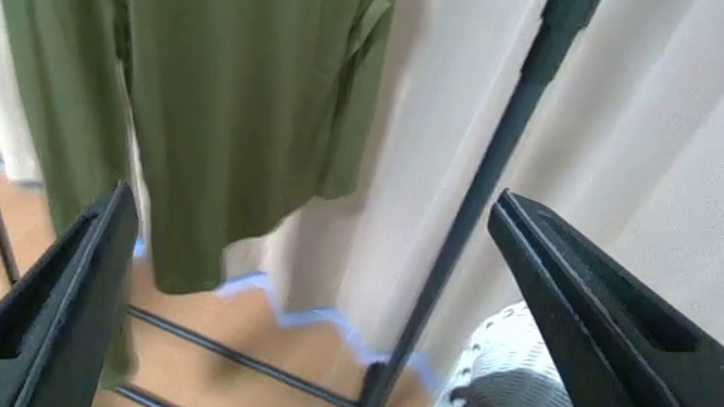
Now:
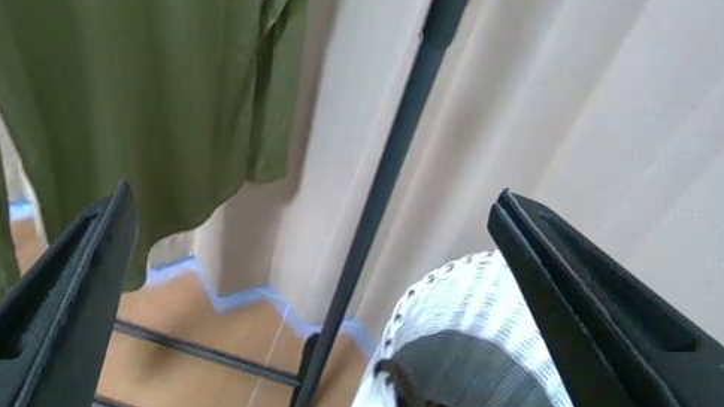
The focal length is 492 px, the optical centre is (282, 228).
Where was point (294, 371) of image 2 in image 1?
[354, 398]
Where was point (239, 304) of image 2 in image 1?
[302, 325]
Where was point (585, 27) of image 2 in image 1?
[689, 69]
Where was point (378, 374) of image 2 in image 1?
[453, 402]
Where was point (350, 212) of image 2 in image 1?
[423, 242]
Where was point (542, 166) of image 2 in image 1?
[632, 208]
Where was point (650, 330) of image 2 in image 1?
on the gripper
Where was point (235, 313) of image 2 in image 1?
[297, 333]
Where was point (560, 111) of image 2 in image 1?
[655, 153]
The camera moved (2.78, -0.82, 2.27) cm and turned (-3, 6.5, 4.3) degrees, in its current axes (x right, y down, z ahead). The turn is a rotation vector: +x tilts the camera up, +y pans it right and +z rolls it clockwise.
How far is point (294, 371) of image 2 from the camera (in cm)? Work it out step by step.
Match in image 1: (354, 398)
Lens distortion: small
Without the rotation = (354, 398) rotated by (3, -6.5, -4.3) degrees = (308, 364)
Parallax in x = 308 − 294 = 14 px
Pixels from centre = 308 − 282 = 26 px
Depth = (focal length × move right − pixels from centre × move ahead) ÷ parallax = (492 × 2.78 − 26 × 2.27) ÷ 14 = (1367.76 − 59.02) ÷ 14 = 1308.74 ÷ 14 = 93.5 cm
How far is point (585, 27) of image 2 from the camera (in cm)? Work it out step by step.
Match in image 1: (689, 69)
Lens distortion: small
Without the rotation = (689, 69) rotated by (3, -6.5, -4.3) degrees = (597, 28)
Parallax in x = 597 − 585 = 12 px
Pixels from centre = 597 − 282 = 315 px
Depth = (focal length × move right − pixels from centre × move ahead) ÷ parallax = (492 × 2.78 − 315 × 2.27) ÷ 12 = (1367.76 − 715.05) ÷ 12 = 652.71 ÷ 12 = 54.4 cm
